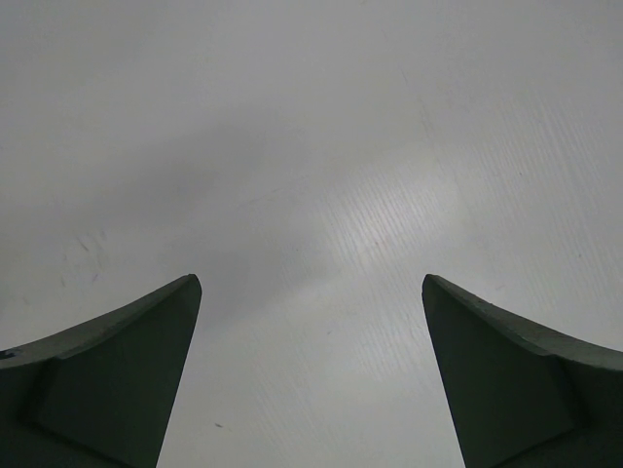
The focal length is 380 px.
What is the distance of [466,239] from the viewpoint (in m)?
0.362

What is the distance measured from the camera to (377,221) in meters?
0.356

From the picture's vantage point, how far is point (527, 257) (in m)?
0.367

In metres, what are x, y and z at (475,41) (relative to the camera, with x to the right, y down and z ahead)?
(0.151, -0.185, 0.352)

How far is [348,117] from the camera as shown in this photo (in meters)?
0.349

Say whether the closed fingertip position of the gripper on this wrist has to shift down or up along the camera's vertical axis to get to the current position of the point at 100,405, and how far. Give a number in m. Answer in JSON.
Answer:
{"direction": "down", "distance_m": 0.019}

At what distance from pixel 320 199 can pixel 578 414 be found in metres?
0.299

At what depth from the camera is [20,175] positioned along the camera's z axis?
0.332 meters

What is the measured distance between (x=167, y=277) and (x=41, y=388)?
0.966ft

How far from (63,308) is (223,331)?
0.475 feet

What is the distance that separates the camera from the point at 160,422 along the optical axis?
0.114 m

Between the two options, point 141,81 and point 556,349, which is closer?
point 556,349

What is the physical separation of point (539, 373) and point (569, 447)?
0.041 ft

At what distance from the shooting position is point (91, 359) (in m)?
0.080

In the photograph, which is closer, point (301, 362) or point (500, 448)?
point (500, 448)

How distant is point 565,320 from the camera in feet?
1.225

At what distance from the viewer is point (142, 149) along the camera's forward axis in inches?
13.32

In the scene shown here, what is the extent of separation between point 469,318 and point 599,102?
0.377 m

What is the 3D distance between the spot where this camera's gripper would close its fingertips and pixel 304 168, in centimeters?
21.6

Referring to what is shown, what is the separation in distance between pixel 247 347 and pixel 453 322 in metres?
0.269

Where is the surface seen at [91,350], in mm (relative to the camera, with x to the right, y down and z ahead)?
(-47, 23, 80)

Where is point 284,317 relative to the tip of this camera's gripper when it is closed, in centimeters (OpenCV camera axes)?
(-2.5, 5.5, 20.6)

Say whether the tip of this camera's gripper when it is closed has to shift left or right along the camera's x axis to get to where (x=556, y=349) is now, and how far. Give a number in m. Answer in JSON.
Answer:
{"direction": "right", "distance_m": 0.051}

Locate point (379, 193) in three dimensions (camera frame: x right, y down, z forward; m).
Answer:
(0.061, -0.043, 0.354)

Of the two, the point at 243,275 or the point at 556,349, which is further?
the point at 243,275
